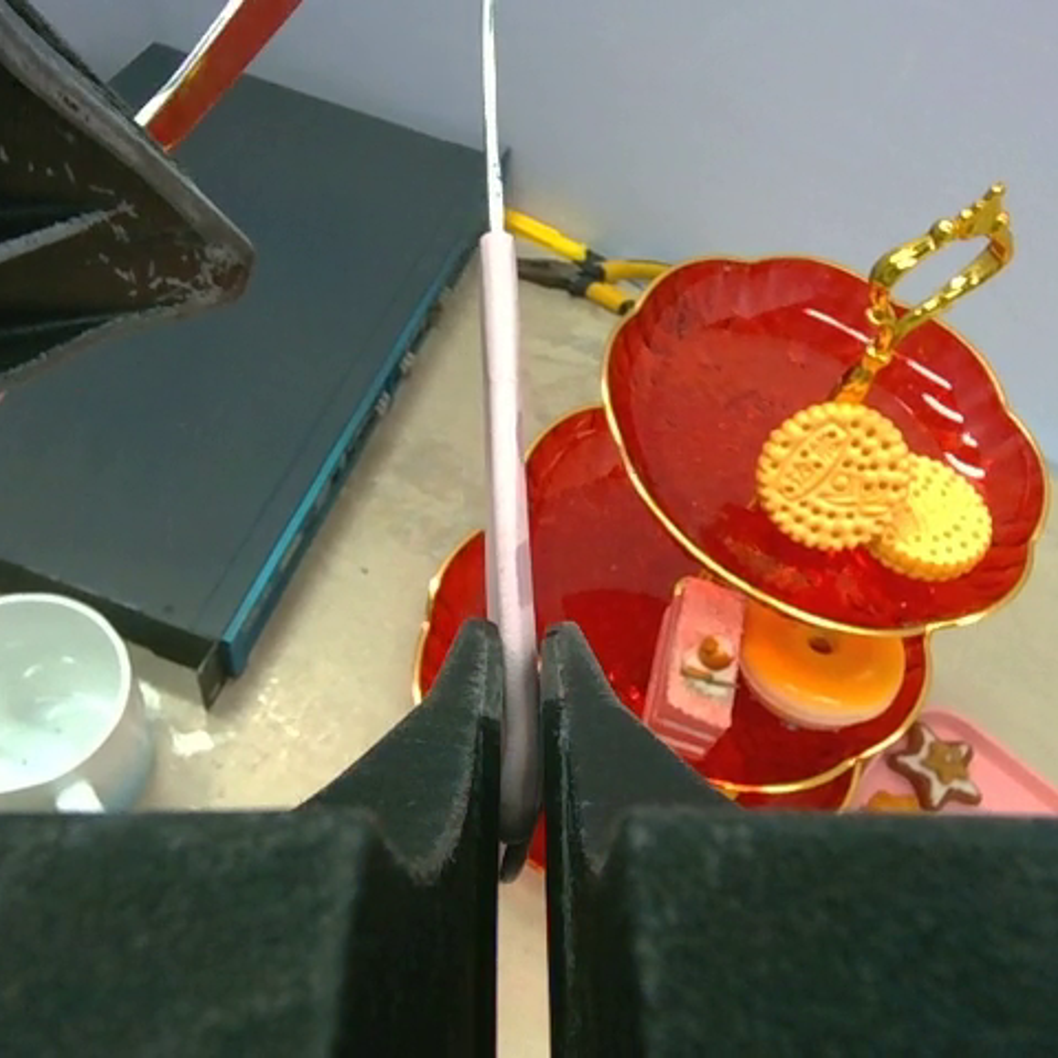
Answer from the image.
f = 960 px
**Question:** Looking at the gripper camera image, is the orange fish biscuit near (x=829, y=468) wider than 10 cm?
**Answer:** No

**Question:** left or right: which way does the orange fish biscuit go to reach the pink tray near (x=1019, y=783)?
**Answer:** right

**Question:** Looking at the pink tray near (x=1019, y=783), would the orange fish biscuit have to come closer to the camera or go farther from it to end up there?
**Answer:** farther

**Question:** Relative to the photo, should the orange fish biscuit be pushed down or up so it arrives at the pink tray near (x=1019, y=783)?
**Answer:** down

